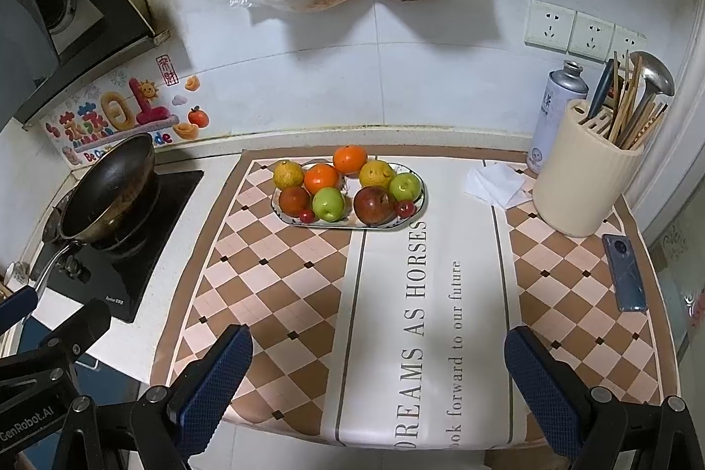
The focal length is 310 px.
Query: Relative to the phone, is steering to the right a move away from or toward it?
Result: Toward.
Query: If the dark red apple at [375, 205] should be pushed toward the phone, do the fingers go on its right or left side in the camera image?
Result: Left.
